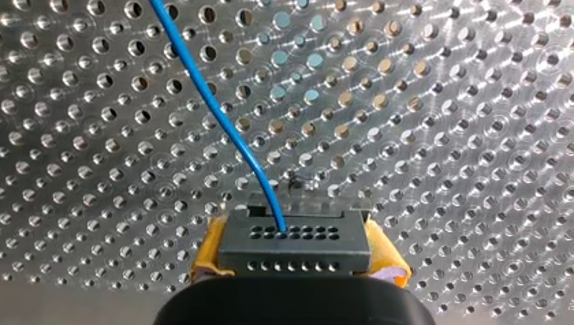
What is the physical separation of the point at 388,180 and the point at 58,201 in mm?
219

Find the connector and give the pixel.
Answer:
(295, 243)

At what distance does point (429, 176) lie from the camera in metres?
0.259

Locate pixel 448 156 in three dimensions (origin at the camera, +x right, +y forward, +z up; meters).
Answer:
(0.100, 0.254, 0.004)

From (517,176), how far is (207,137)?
195 mm

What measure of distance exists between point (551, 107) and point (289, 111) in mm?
152

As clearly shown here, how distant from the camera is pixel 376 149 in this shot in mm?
253

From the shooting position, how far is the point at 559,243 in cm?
27.6

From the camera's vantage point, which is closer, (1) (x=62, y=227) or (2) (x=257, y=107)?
(2) (x=257, y=107)

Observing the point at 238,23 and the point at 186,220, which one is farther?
the point at 186,220

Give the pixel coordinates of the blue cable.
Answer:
(223, 115)

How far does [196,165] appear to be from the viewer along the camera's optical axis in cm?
26.5

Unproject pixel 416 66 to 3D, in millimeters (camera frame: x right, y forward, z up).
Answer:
(72, 233, 54)

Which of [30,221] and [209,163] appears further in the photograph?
[30,221]

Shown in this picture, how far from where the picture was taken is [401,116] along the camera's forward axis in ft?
0.803

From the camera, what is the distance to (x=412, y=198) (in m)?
0.266

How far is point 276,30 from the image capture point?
0.228 meters

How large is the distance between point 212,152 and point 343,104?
87 mm

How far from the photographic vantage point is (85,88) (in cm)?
24.4
